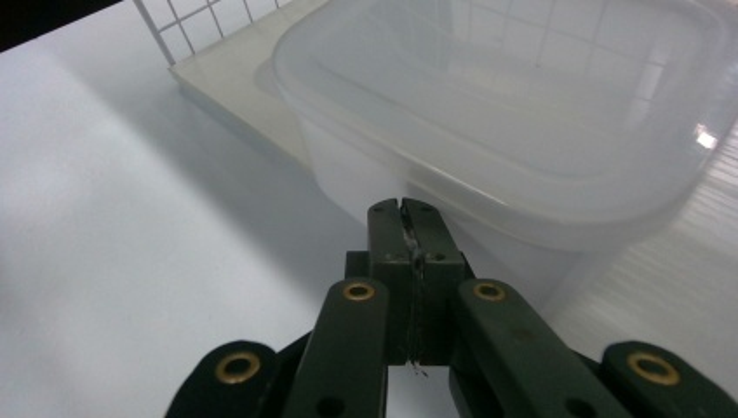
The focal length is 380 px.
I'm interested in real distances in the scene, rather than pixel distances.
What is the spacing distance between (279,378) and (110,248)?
170 millimetres

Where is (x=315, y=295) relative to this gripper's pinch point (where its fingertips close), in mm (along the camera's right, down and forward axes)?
(-31, 30, 48)

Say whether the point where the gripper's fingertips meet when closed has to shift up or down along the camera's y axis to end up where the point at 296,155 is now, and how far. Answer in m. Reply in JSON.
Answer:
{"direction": "up", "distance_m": 0.033}

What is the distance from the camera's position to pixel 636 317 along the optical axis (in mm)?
129

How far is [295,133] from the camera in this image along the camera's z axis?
0.647 ft

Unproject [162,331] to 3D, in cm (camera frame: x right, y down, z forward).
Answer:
(-8.6, 5.1, 15.7)

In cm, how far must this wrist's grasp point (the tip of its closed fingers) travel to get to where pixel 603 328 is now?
7.7

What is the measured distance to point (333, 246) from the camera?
0.173 metres

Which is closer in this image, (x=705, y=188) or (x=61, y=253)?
(x=705, y=188)

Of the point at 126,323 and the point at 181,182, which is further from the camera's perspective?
the point at 181,182

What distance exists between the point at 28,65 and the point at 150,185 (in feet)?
0.653

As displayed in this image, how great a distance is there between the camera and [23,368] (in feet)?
0.501

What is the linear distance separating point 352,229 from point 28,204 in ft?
0.597

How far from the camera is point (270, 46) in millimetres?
252

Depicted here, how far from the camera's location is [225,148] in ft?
0.718

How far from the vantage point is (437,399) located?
0.435 feet

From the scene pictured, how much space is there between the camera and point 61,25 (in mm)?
349

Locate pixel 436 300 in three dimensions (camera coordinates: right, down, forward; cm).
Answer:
(1.4, 1.9, 7.8)

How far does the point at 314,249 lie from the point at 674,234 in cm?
14.5

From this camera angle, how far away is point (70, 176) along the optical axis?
217 mm

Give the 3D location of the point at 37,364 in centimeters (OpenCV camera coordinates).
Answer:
(-13.5, 6.4, 15.3)

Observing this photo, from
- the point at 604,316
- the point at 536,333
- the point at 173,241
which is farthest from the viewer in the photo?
the point at 173,241

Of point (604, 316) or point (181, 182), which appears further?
point (181, 182)

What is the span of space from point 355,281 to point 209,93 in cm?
19.8

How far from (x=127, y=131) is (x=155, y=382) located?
163mm

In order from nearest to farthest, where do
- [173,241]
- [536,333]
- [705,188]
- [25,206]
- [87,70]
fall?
[536,333]
[705,188]
[173,241]
[25,206]
[87,70]

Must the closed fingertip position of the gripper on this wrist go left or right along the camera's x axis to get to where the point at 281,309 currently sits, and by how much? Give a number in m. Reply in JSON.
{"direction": "left", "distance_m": 0.045}
